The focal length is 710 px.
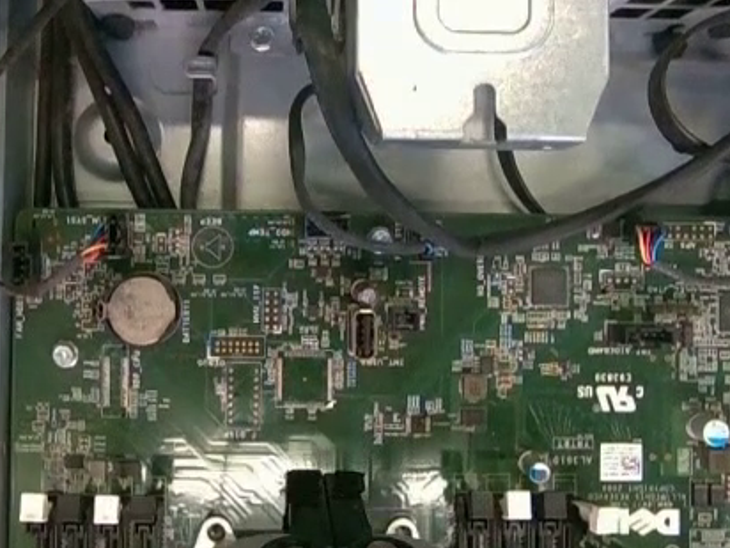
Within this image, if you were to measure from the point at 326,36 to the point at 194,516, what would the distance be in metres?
0.146

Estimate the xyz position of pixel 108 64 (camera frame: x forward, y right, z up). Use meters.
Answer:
(0.207, -0.079, 0.065)

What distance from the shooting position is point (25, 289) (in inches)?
7.33

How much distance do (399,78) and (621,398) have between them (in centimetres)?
13.9

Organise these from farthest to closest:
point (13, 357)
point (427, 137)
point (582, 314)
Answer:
point (582, 314)
point (13, 357)
point (427, 137)

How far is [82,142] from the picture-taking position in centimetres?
21.7

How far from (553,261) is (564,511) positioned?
7.1cm

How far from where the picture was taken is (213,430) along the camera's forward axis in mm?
210

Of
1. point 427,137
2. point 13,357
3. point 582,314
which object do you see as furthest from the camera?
point 582,314

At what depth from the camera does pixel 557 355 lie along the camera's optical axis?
223mm

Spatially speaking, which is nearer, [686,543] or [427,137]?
[427,137]

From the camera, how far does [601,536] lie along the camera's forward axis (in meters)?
0.206

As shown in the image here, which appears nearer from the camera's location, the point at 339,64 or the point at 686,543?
the point at 339,64

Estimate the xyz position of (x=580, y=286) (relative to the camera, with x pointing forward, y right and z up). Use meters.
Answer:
(0.223, 0.065, -0.003)

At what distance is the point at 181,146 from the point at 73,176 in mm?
36

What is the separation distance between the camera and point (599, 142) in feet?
0.773

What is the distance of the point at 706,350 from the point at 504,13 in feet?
0.465

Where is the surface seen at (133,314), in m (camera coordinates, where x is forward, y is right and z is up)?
(0.200, -0.067, -0.012)

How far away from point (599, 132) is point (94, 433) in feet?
0.608

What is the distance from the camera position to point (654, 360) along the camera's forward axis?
22.6 centimetres

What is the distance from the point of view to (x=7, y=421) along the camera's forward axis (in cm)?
20.3

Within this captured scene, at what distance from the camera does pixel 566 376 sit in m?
0.223

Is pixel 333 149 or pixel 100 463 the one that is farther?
pixel 333 149
